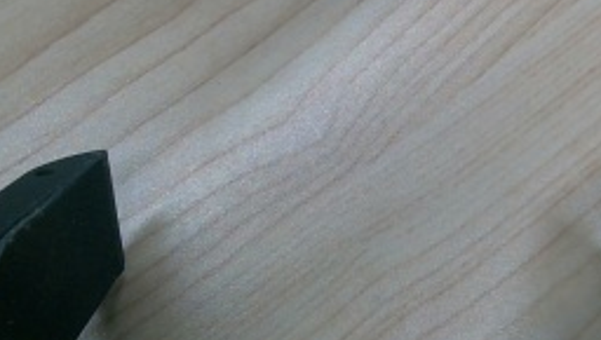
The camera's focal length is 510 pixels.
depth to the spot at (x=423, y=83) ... 15.0 centimeters.
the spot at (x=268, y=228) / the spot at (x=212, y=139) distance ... 3.1 centimeters.
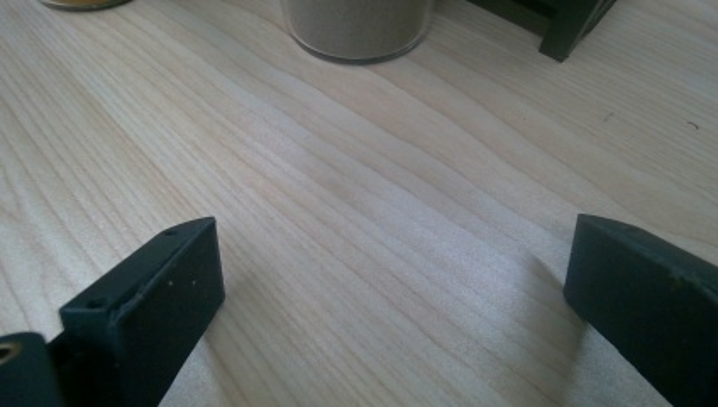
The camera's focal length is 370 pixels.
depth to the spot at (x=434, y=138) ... 12.7 centimeters.
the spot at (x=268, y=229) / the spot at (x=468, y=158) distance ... 6.9 centimeters.
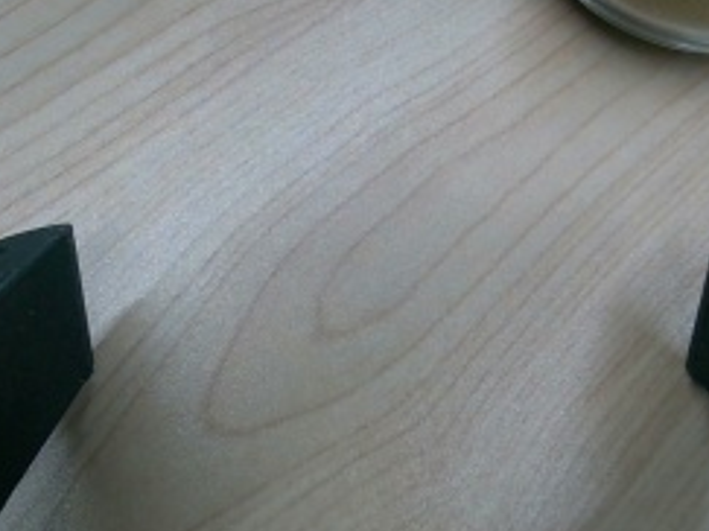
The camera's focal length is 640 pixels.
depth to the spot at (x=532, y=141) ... 15.6 centimeters.
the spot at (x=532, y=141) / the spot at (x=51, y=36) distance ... 12.8 centimeters.
